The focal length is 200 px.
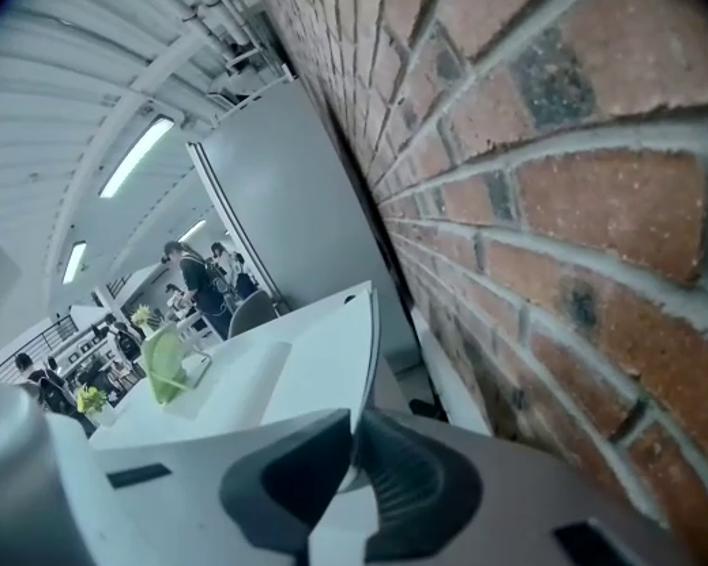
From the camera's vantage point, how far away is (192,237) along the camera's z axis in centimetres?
437.3

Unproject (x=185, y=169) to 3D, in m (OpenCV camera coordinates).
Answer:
(-2.760, -1.944, 2.706)

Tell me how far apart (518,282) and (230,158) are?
1.030 metres

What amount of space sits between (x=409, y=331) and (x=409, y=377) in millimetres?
261

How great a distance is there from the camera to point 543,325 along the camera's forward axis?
12.8 cm

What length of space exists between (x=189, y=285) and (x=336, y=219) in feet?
6.430

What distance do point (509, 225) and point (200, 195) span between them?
5.022m

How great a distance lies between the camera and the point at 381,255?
894 millimetres

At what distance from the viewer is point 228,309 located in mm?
2110

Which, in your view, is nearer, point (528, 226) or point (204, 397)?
point (528, 226)

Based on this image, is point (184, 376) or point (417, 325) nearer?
point (184, 376)

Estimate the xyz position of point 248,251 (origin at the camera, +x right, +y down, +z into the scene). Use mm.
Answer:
(-469, -149, 870)

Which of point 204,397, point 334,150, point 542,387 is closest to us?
point 542,387

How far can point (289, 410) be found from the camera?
158 mm

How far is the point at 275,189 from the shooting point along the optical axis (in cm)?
79.3

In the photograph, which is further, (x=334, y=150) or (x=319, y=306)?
(x=334, y=150)

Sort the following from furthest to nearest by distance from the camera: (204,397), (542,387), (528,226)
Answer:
(204,397), (542,387), (528,226)

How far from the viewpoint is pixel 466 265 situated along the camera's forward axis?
0.822ft

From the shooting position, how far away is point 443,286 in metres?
0.397

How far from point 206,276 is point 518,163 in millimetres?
2501

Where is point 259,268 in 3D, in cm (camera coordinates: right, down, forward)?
(-42.8, -7.0, 89.6)

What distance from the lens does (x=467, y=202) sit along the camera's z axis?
0.186 metres
